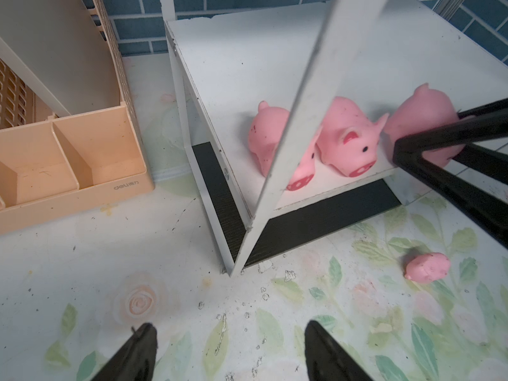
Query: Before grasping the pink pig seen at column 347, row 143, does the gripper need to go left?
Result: No.
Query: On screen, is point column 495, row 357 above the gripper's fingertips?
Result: No.
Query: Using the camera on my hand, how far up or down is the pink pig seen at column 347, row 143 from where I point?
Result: Up: 0.063 m.
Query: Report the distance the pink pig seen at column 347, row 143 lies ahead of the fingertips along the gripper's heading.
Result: 0.057 m.
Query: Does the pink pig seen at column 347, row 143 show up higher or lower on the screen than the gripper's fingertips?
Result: Higher.
